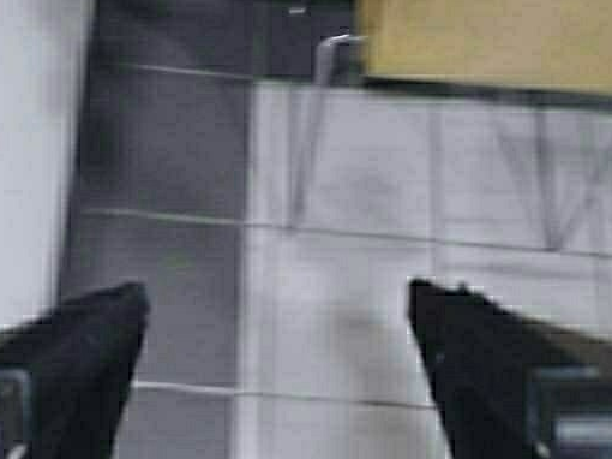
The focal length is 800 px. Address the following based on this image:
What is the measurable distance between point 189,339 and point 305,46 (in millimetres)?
538

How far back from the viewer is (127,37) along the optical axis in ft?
4.368

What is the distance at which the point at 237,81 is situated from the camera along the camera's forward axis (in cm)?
133.3

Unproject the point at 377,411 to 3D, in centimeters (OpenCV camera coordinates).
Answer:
(10.7, 27.3, 118.2)

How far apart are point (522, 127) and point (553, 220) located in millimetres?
168

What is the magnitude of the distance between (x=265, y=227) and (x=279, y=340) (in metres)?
0.181

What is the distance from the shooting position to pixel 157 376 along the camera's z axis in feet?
3.822

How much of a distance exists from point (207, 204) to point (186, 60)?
25.8cm

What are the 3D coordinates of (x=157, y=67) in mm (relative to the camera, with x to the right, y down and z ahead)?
(-245, -267, 1327)

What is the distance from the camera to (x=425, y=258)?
49.69 inches

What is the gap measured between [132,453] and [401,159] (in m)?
0.625

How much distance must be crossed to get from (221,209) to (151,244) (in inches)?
4.80

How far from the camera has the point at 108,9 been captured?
52.79 inches

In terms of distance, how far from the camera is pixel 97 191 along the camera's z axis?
123.5 centimetres

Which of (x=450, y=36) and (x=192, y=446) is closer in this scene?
(x=450, y=36)

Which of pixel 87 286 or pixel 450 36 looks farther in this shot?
pixel 87 286

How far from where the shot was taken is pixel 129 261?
1.216m

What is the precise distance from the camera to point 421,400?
1196 mm

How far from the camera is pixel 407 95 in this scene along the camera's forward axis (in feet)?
4.437

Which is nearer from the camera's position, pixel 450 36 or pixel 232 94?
pixel 450 36

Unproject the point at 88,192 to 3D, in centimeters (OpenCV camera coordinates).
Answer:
(-33.7, -5.7, 123.1)
